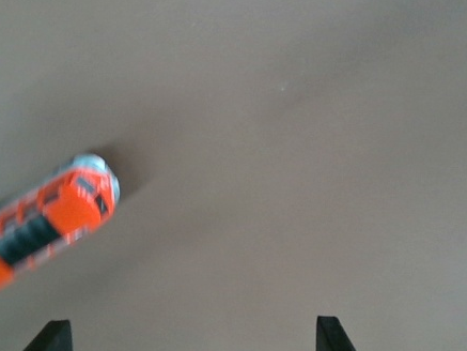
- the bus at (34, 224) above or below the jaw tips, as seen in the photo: above
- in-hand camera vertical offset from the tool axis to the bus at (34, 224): up by 1 centimetre
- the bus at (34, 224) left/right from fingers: left by 13 centimetres
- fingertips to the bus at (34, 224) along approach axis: 14 centimetres
